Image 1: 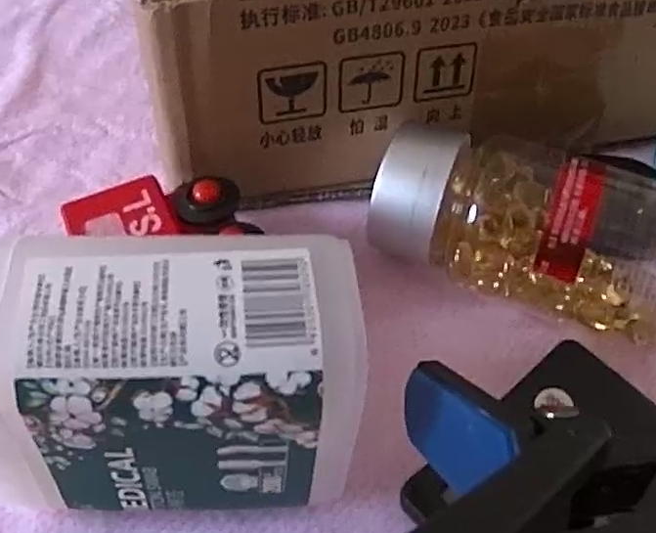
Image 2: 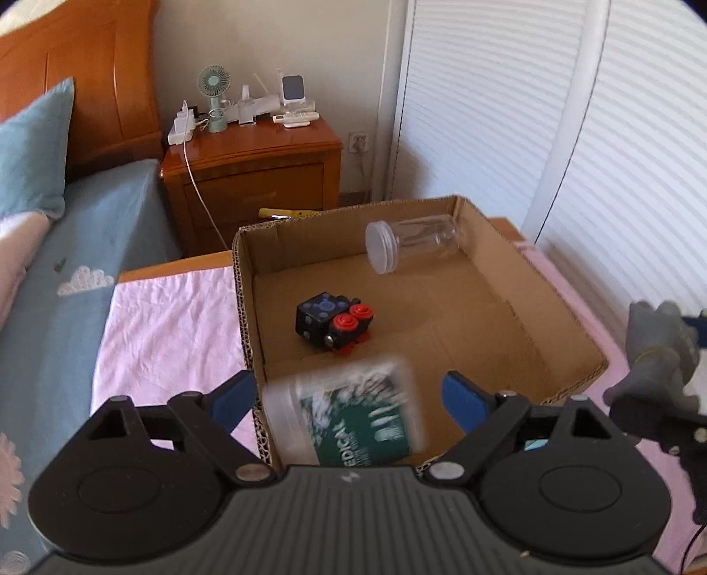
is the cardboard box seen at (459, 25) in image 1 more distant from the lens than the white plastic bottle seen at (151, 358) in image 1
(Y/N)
Y
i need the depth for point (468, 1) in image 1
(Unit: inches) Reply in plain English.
Relative to the camera, point (468, 1) in image 1 sits at a depth of 7.7in.
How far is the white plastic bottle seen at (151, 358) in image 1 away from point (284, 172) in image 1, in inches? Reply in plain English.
The direct distance between the white plastic bottle seen at (151, 358) in image 1 and point (284, 172) in image 1 works out to 4.5in.
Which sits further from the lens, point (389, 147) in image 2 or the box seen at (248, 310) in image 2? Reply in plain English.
Of the box seen at (248, 310) in image 2 and point (389, 147) in image 2, the more distant from the viewpoint is point (389, 147) in image 2.
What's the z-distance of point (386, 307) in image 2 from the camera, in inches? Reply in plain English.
Point (386, 307) in image 2 is at a depth of 12.1in.
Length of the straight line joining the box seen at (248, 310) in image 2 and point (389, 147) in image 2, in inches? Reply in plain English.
The vector from the box seen at (248, 310) in image 2 to point (389, 147) in image 2 has a length of 46.2in.
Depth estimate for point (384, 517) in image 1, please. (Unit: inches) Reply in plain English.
Point (384, 517) in image 1 has a depth from the camera of 6.5in.
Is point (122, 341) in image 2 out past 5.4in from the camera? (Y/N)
Y
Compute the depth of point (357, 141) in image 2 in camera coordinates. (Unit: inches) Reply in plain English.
Seen from the camera, point (357, 141) in image 2 lies at a depth of 46.9in.
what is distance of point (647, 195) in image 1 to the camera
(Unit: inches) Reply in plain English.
Along the camera's viewing axis, point (647, 195) in image 1 is 7.1in out.
